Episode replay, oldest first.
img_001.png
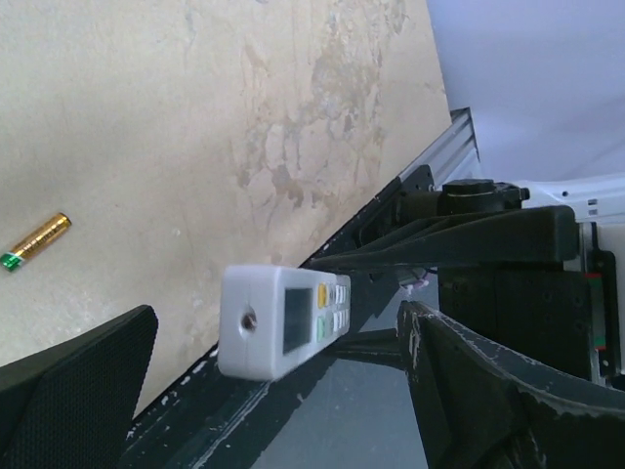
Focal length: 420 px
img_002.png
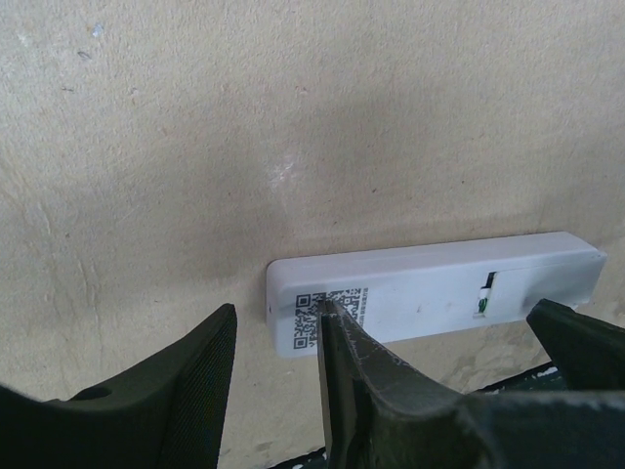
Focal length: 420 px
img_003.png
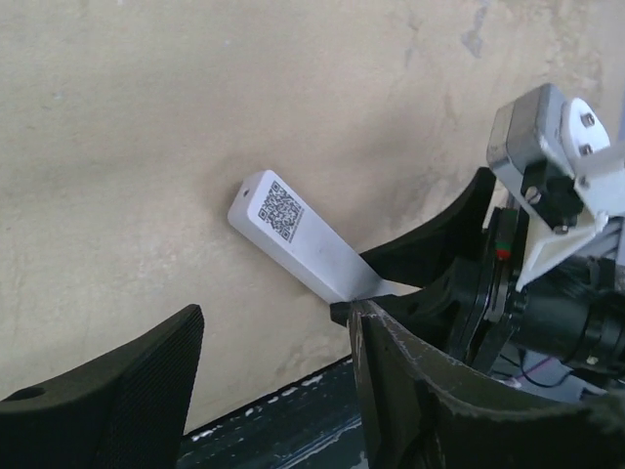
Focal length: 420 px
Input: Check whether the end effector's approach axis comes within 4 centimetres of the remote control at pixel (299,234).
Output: no
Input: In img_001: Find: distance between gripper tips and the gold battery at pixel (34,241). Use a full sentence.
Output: From the fingertips, the distance to the gold battery at pixel (34,241) comes to 17.4 centimetres.
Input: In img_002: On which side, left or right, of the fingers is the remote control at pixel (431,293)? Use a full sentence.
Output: In the photo, the remote control at pixel (431,293) is found to the right of the gripper.
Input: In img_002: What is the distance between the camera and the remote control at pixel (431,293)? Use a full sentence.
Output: Along the camera's viewing axis, the remote control at pixel (431,293) is 16.9 centimetres out.
